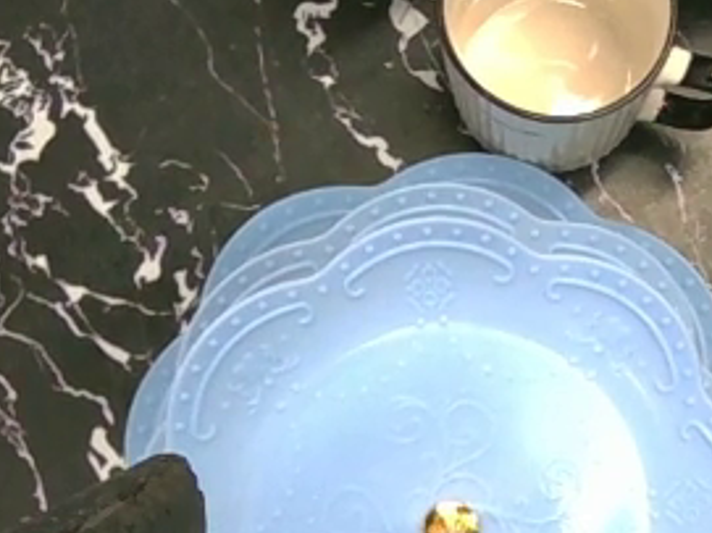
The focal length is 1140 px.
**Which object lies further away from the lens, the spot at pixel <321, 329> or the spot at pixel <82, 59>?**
The spot at pixel <82, 59>

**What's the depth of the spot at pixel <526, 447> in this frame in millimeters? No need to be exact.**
288 millimetres

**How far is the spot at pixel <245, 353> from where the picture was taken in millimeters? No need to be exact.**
285 millimetres

